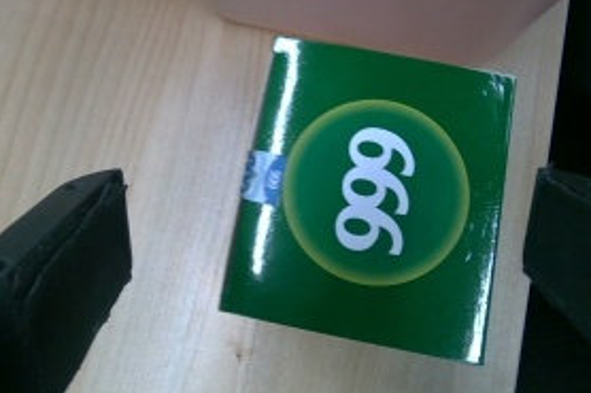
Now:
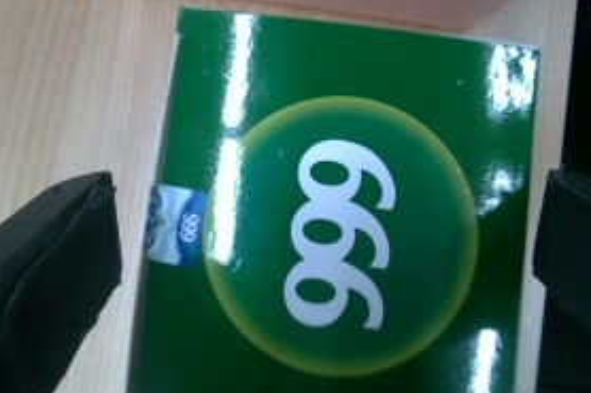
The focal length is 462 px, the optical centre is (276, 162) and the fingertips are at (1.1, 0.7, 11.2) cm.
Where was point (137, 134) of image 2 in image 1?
[209, 133]
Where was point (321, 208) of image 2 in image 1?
[364, 172]
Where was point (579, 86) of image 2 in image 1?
[564, 121]
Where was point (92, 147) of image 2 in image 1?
[173, 142]
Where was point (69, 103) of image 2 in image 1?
[158, 107]
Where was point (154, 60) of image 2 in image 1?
[227, 78]
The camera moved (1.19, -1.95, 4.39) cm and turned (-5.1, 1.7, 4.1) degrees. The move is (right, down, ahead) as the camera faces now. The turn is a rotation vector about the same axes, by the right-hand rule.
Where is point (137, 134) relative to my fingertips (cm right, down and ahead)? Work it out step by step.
In image 1: (209, 133)
Lens distortion: small
Without the rotation = (209, 133) rotated by (5.1, -1.7, -4.1) degrees = (191, 97)
Parallax in x = 191 - 137 = 54 px
Pixels from centre = 191 - 276 = -85 px
Depth = (focal length * move right - pixels from centre * move ahead) / parallax = (462 * 1.19 - (-85) * 4.39) / 54 = (549.78 - (-373.15)) / 54 = 922.93 / 54 = 17.1 cm
Right of the camera = (x - centre x) * depth / focal length = (137 - 276) * 17.1 / 462 = -5.1 cm
Down from the camera = (y - centre y) * depth / focal length = (134 - 162) * 17.1 / 462 = -1.0 cm
From the fingertips = (right, down, depth) - fingertips = (-5.1, -1.0, 17.1) - (1.1, 0.7, 11.2) = (-6.2, -1.7, 5.9) cm
Is that point where the fingertips would close? no
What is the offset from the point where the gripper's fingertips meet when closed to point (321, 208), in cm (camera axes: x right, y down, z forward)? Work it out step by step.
In image 1: (364, 172)
Lens distortion: small
Without the rotation = (364, 172) rotated by (5.1, -1.7, -4.1) degrees = (349, 125)
Parallax in y = 125 - 208 = -83 px
Pixels from centre = 125 - 162 = -37 px
Depth = (focal length * move down - pixels from centre * move ahead) / parallax = (462 * (-1.95) - (-37) * 4.39) / (-83) = (-900.9 - (-162.43)) / (-83) = -738.47 / (-83) = 8.9 cm
Right of the camera = (x - centre x) * depth / focal length = (321 - 276) * 8.9 / 462 = 0.9 cm
Down from the camera = (y - centre y) * depth / focal length = (208 - 162) * 8.9 / 462 = 0.9 cm
From the fingertips = (right, down, depth) - fingertips = (0.9, 0.9, 8.9) - (1.1, 0.7, 11.2) = (-0.2, 0.2, -2.3) cm
Is that point where the fingertips would close? yes
